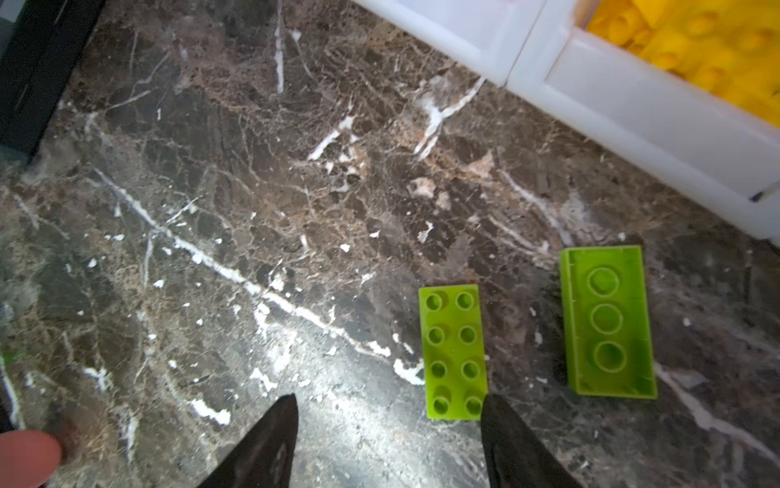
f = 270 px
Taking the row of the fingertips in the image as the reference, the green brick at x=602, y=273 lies above it.
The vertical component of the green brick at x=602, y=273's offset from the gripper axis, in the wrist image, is 0.020 m up.
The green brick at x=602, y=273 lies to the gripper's right.
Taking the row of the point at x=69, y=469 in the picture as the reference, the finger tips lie above it.
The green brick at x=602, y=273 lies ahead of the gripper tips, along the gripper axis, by 0.050 m.
